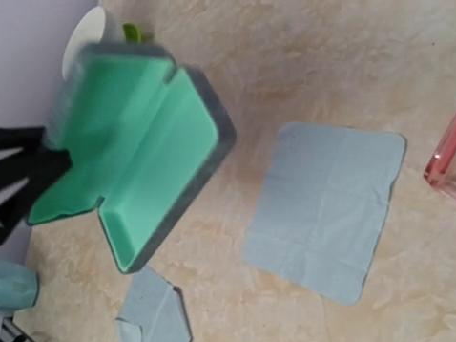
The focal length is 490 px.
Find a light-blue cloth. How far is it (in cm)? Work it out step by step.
Location: (316, 226)
Edge pixels: (297, 283), (347, 128)
Size in the image = √((347 - 297)² + (283 - 128)²) = 163 px
True size ≈ 13.7 cm
Distance from the camera = focal length · true size / size in the image = 490 · 13.7 / 163 = 41.2 cm
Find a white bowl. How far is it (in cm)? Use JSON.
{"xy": [97, 28], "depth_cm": 67.5}
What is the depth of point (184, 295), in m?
0.503
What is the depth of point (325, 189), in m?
0.407
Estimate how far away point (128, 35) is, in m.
0.673
